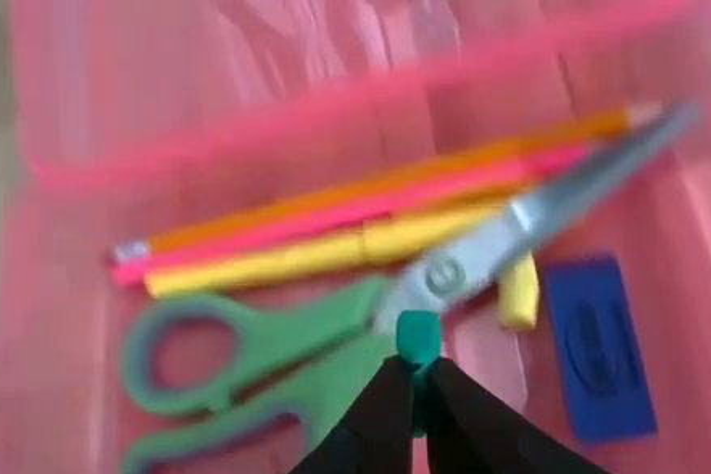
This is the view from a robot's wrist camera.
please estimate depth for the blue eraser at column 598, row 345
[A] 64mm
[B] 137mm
[B] 137mm
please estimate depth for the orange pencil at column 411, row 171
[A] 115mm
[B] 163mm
[B] 163mm
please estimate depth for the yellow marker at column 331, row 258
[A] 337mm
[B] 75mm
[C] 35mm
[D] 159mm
[D] 159mm
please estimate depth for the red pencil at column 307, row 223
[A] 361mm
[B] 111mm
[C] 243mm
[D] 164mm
[D] 164mm
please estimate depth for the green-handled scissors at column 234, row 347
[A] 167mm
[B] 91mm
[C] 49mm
[A] 167mm
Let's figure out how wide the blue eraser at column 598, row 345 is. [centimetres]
1.9cm
